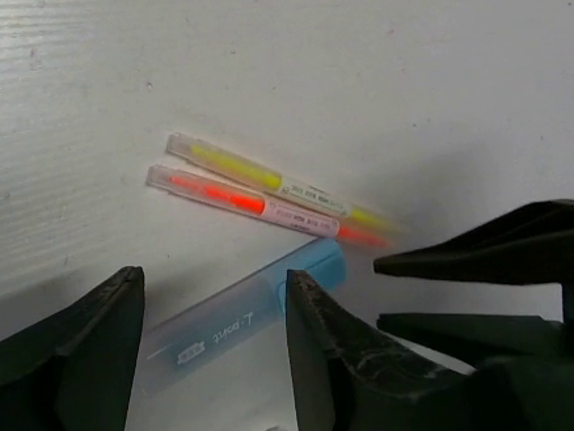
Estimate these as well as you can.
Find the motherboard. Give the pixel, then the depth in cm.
not in this picture
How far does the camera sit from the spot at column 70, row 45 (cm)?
16.8
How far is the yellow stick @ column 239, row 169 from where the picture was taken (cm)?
21.5
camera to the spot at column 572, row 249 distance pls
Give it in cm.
17.2
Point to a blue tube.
column 239, row 317
